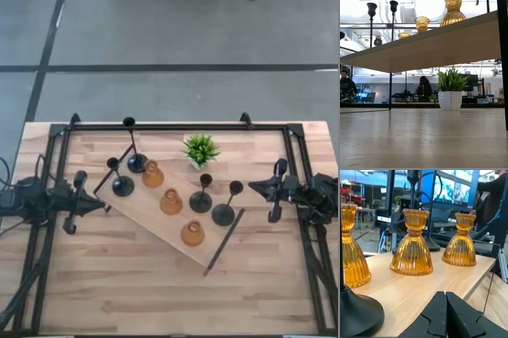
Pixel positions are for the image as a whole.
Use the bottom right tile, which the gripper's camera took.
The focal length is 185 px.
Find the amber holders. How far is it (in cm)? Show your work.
Location: (411, 245)
Edge pixels: (411, 208), (411, 275)
Span in pixels = 275 - 208 = 67 px
Actual span ≈ 9.8 cm
Depth = focal length × actual span / span in pixels = 185 × 9.8 / 67 = 27.1 cm
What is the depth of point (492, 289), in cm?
63.6
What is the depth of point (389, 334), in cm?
15.0
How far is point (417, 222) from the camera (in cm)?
27.5
